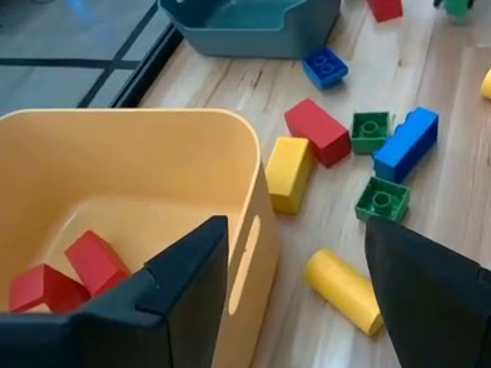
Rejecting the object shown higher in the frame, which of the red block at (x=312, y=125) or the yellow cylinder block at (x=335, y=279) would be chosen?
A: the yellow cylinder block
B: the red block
A

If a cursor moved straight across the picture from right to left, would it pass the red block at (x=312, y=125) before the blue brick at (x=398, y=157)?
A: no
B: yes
A

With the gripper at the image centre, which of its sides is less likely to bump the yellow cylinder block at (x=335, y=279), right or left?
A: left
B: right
A

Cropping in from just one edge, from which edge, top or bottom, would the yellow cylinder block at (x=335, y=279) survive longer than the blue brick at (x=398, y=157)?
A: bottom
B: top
B

